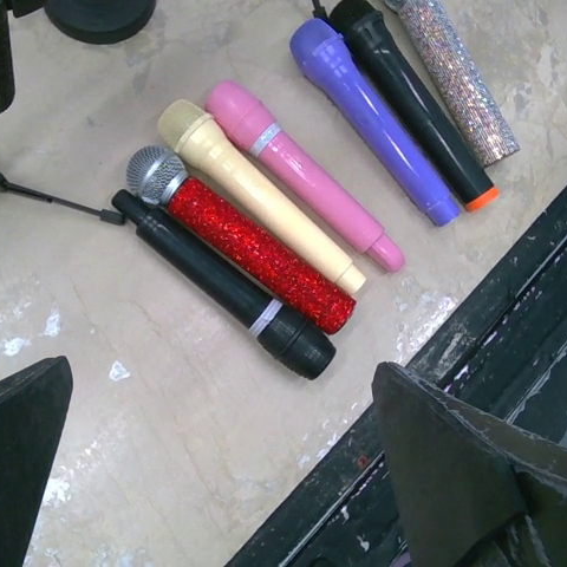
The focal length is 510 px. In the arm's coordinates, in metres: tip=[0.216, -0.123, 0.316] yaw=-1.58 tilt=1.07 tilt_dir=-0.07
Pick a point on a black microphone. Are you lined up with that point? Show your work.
Black microphone: at (297, 343)
Spot straight below the gripper: (201, 391)
Offset right in the picture ≈ 0.078 m
Offset up in the picture ≈ 0.039 m
Picture right, in the arm's axes = (cos(yaw), sin(yaw)) = (cos(-1.58), sin(-1.58)) = (-0.009, -1.000)
Picture up, in the arm's axes = (-sin(yaw), cos(yaw)) = (1.000, -0.009)
Move = offset right × picture right + offset up × picture up = 0.078 × (-0.009, -1.000) + 0.039 × (1.000, -0.009) = (0.038, -0.078) m
Goal = tip + move = (0.216, -0.123) + (0.038, -0.078) = (0.254, -0.201) m
Distance to move = √(0.038² + (-0.078)²) = 0.087 m
Lined up (within 0.02 m)? 0.087 ≥ 0.02, so no
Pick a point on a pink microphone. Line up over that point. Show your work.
Pink microphone: at (234, 106)
Spot straight below the gripper: (201, 391)
Offset right in the picture ≈ 0.023 m
Offset up in the picture ≈ 0.248 m
Picture right, in the arm's axes = (cos(yaw), sin(yaw)) = (cos(-1.58), sin(-1.58)) = (-0.009, -1.000)
Picture up, in the arm's axes = (-sin(yaw), cos(yaw)) = (1.000, -0.009)
Move = offset right × picture right + offset up × picture up = 0.023 × (-0.009, -1.000) + 0.248 × (1.000, -0.009) = (0.248, -0.025) m
Goal = tip + move = (0.216, -0.123) + (0.248, -0.025) = (0.464, -0.148) m
Distance to move = √(0.248² + (-0.025)²) = 0.249 m
Lined up already (within 0.02 m)? 0.249 ≥ 0.02, so no
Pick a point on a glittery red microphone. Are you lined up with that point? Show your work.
Glittery red microphone: at (161, 183)
Spot straight below the gripper: (201, 391)
Offset right in the picture ≈ -0.039 m
Offset up in the picture ≈ 0.170 m
Picture right, in the arm's axes = (cos(yaw), sin(yaw)) = (cos(-1.58), sin(-1.58)) = (-0.009, -1.000)
Picture up, in the arm's axes = (-sin(yaw), cos(yaw)) = (1.000, -0.009)
Move = offset right × picture right + offset up × picture up = -0.039 × (-0.009, -1.000) + 0.170 × (1.000, -0.009) = (0.170, 0.037) m
Goal = tip + move = (0.216, -0.123) + (0.170, 0.037) = (0.386, -0.086) m
Distance to move = √(0.170² + 0.037²) = 0.174 m
Lined up (within 0.02 m)? 0.174 ≥ 0.02, so no
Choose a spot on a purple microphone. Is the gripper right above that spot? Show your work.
Purple microphone: at (321, 53)
Spot straight below the gripper: (201, 391)
Offset right in the picture ≈ 0.104 m
Offset up in the picture ≈ 0.307 m
Picture right, in the arm's axes = (cos(yaw), sin(yaw)) = (cos(-1.58), sin(-1.58)) = (-0.009, -1.000)
Picture up, in the arm's axes = (-sin(yaw), cos(yaw)) = (1.000, -0.009)
Move = offset right × picture right + offset up × picture up = 0.104 × (-0.009, -1.000) + 0.307 × (1.000, -0.009) = (0.306, -0.107) m
Goal = tip + move = (0.216, -0.123) + (0.306, -0.107) = (0.522, -0.230) m
Distance to move = √(0.306² + (-0.107)²) = 0.324 m
Lined up (within 0.02 m)? 0.324 ≥ 0.02, so no
